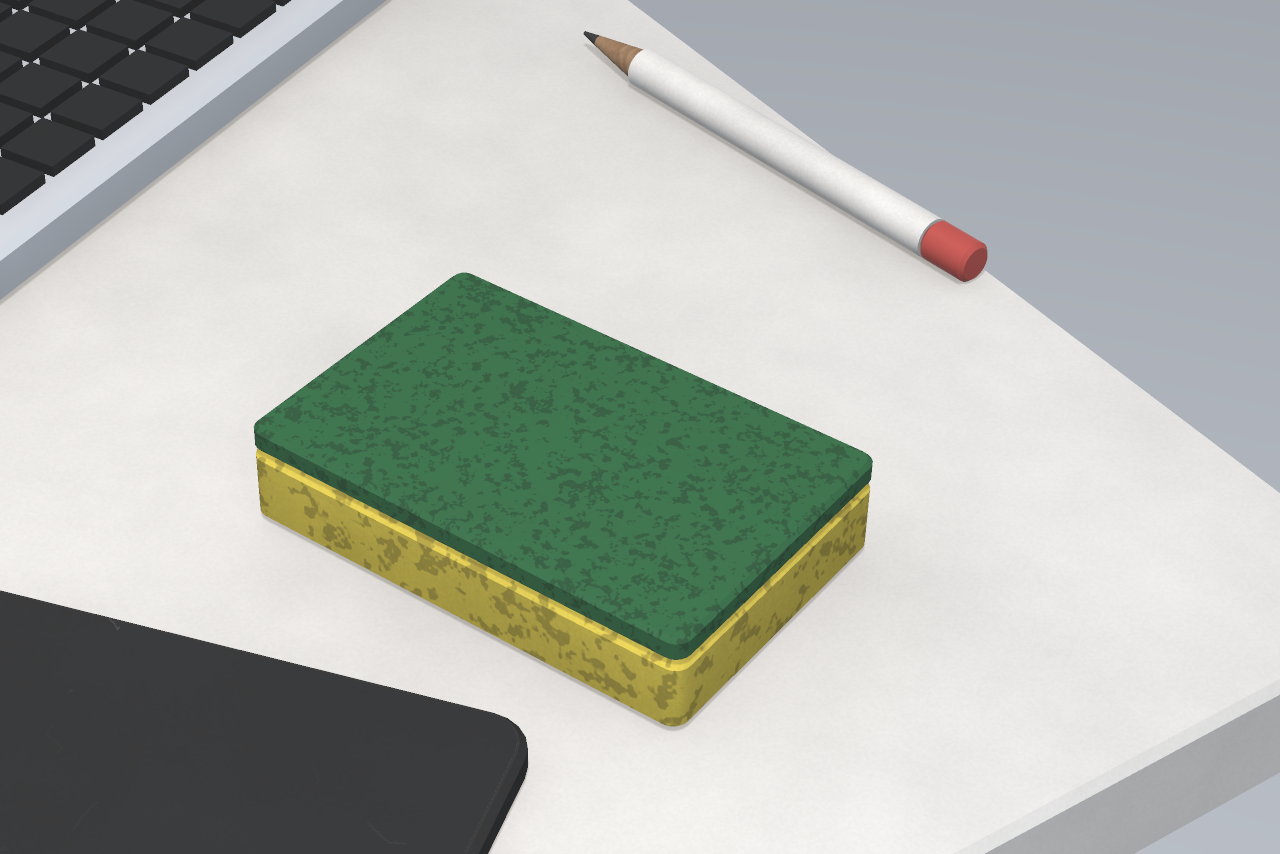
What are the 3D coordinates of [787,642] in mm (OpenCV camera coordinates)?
(30, 44, 558)

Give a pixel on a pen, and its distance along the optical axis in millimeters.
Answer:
(799,160), 681 millimeters

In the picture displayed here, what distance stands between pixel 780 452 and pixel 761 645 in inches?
1.62

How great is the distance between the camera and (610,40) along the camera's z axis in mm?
726

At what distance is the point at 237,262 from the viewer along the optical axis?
25.85 inches

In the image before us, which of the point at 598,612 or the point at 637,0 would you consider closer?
the point at 598,612

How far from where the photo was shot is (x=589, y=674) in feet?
1.777

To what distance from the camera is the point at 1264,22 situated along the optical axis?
2.118 m

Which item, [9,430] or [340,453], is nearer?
[340,453]

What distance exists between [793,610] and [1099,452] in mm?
91

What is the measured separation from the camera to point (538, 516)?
1.799 feet

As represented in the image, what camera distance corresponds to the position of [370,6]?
74.4 cm

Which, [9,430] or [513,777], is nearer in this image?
[513,777]

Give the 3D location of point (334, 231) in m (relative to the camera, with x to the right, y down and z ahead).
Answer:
(-0.075, -0.048, 0.668)

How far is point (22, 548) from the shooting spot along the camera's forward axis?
22.62 inches

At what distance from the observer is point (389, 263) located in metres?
0.658

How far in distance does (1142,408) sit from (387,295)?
0.178 metres

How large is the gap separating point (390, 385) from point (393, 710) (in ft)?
0.270
